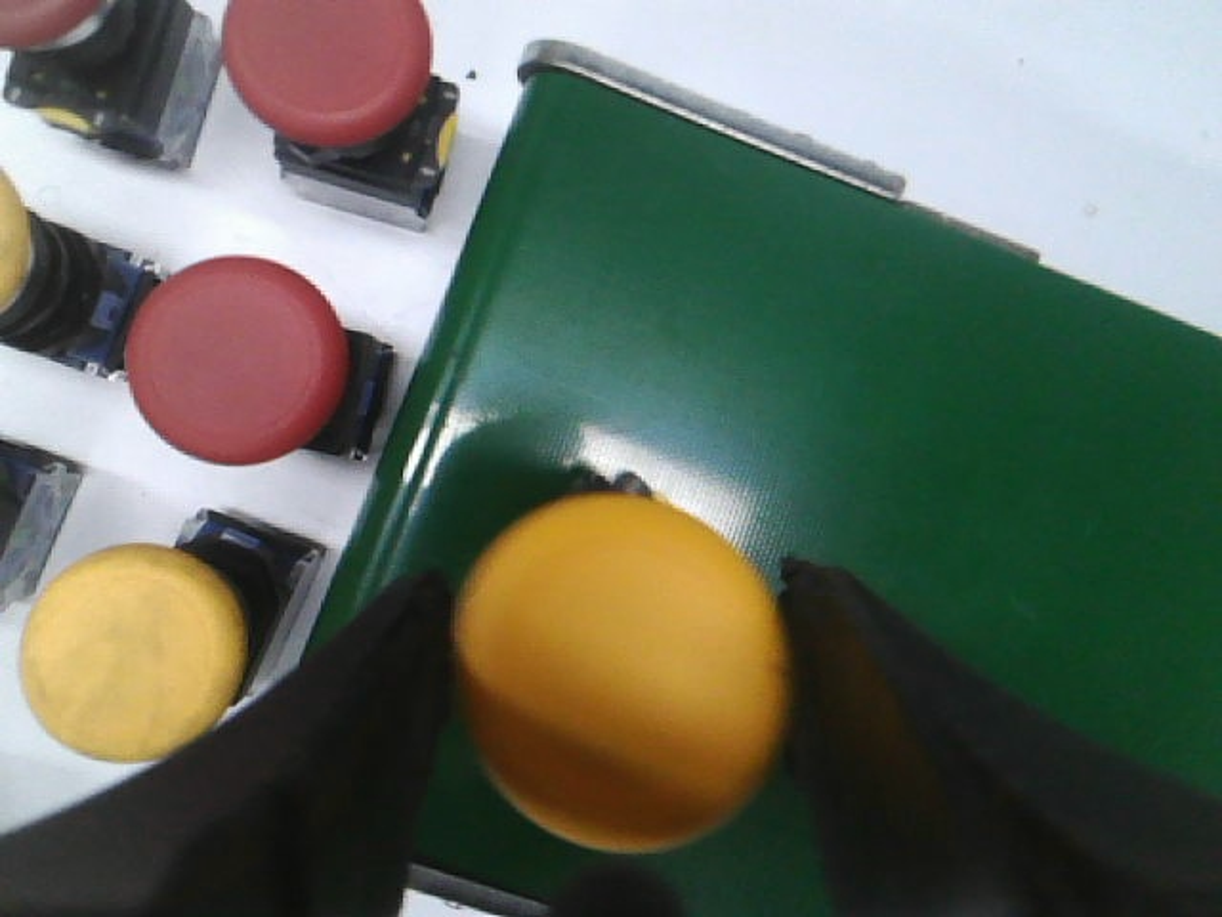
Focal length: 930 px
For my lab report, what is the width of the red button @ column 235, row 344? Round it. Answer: 4 cm
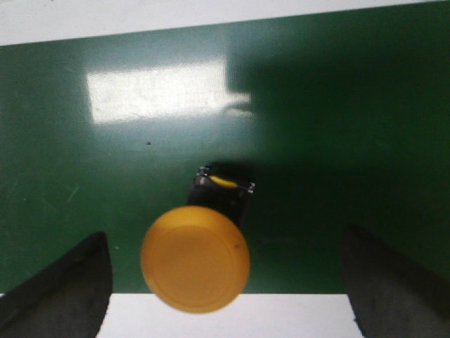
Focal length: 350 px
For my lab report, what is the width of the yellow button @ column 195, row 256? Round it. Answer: 4 cm
